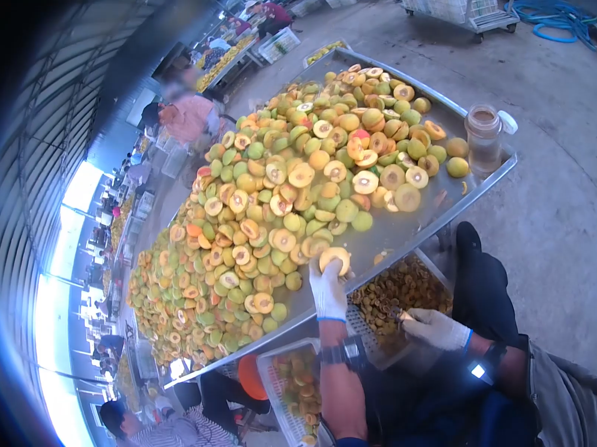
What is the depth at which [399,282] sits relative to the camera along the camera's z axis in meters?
0.820

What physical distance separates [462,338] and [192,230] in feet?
2.742

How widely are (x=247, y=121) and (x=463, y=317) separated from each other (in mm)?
927

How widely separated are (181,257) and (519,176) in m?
1.498

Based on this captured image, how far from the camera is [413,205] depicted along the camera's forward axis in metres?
0.526

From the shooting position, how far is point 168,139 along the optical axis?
11.328 feet

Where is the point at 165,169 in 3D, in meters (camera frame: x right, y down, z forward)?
(-2.548, -0.995, 3.717)

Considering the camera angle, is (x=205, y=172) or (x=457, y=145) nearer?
(x=457, y=145)

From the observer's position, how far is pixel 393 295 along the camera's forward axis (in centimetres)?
82.0

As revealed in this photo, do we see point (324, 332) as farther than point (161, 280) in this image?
No

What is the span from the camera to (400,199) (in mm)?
542

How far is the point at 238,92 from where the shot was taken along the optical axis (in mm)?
3068

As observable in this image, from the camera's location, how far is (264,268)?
72.6cm

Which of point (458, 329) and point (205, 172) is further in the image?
point (205, 172)

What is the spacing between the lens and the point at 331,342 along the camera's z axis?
15.57 inches

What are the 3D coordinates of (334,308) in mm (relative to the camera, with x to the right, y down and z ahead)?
(66, 167, 429)

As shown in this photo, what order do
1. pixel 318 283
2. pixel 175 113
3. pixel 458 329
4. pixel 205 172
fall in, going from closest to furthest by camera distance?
pixel 458 329 → pixel 318 283 → pixel 205 172 → pixel 175 113

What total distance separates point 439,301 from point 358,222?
442 millimetres

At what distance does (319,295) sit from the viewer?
1.472 feet

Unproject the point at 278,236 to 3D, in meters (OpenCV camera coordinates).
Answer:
(-0.061, 0.037, 0.685)

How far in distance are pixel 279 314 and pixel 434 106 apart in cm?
83.8

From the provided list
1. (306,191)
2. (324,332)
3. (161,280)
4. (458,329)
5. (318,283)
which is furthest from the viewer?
(161,280)

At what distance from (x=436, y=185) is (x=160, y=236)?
1.732m
